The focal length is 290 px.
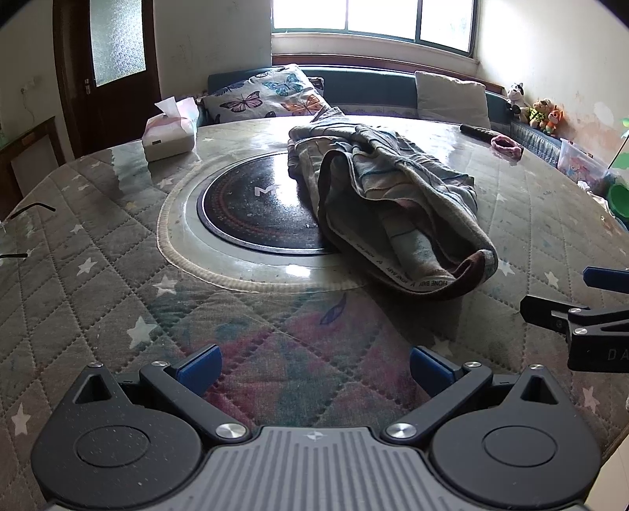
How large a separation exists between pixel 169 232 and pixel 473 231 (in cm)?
26.0

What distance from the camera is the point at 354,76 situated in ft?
5.140

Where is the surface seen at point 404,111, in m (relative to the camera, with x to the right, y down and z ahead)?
(0.602, -1.146, 1.742)

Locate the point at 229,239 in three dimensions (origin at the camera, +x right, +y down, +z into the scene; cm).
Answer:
(-7.7, -3.2, 24.8)

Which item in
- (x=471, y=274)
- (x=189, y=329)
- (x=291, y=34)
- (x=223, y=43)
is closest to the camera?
(x=471, y=274)

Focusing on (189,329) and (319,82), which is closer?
(189,329)

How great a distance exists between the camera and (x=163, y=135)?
37.4cm

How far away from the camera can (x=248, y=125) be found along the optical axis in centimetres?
51.0

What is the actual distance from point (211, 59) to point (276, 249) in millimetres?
1926

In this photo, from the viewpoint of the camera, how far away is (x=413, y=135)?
19.28 inches

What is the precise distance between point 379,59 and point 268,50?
913 millimetres

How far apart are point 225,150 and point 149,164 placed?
127 mm

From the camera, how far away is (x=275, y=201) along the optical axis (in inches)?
11.61

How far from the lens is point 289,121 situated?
526mm

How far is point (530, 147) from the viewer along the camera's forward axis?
1.633m

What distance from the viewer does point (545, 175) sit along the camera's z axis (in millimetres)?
429

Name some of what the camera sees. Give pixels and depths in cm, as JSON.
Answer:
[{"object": "towel", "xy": [393, 204], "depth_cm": 21.0}]
